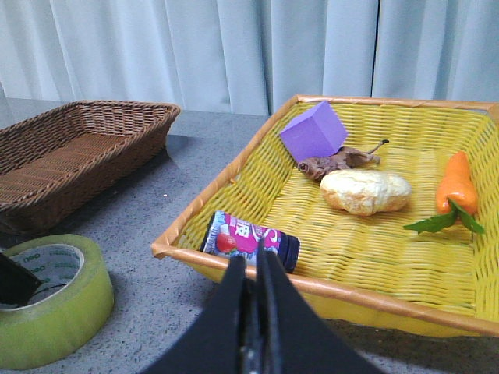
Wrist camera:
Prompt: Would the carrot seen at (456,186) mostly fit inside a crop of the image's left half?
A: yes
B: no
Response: B: no

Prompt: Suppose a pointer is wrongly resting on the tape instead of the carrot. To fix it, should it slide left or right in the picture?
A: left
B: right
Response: B: right

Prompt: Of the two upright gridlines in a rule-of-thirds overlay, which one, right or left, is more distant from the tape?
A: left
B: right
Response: B: right

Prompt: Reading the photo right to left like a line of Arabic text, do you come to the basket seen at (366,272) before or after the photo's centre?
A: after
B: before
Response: B: before

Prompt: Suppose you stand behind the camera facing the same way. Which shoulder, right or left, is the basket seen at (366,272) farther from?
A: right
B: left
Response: B: left

